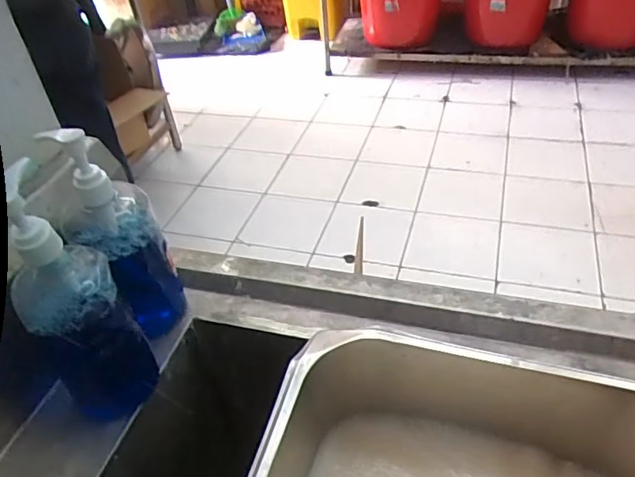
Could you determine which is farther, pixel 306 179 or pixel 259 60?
pixel 259 60

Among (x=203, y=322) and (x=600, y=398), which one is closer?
(x=600, y=398)

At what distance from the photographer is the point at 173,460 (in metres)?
0.557

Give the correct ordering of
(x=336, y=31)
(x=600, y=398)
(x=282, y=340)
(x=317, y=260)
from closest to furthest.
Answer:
1. (x=600, y=398)
2. (x=282, y=340)
3. (x=317, y=260)
4. (x=336, y=31)

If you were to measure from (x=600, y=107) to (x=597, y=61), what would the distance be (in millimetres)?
241

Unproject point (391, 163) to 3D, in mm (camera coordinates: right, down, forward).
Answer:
(284, -287, 2053)

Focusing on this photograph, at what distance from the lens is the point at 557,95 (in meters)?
2.357

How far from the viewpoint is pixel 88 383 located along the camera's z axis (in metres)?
0.424

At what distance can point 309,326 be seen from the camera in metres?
0.490

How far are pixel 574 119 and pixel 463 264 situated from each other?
3.332ft

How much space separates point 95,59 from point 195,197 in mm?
624

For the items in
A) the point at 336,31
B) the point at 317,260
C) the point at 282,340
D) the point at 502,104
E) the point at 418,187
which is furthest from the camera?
the point at 336,31

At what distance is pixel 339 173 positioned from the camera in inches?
79.59

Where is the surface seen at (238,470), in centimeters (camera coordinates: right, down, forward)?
(-8.6, 25.2, 58.1)

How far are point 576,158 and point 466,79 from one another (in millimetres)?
719

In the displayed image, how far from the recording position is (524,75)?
96.27 inches

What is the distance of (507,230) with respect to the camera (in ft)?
5.730

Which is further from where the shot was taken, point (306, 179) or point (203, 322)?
point (306, 179)

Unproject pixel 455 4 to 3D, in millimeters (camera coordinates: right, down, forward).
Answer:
(650, -1105, 2518)

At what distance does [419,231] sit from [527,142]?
698 mm

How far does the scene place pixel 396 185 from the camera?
1947mm

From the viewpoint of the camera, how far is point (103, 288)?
1.283 ft

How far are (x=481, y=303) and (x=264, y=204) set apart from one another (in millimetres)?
1449
